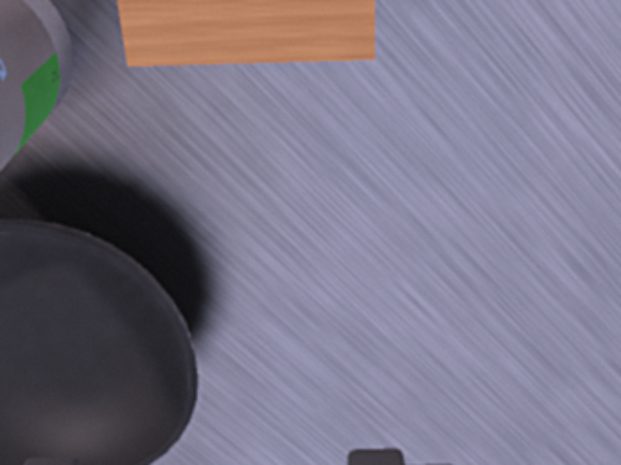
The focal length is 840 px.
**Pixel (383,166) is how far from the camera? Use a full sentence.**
Measured from the camera, pixel (383,166) is 29.9 cm away.

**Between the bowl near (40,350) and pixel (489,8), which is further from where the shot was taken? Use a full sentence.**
Of pixel (489,8) and the bowl near (40,350), the camera is farther from the bowl near (40,350).

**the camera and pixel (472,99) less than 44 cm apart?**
Yes

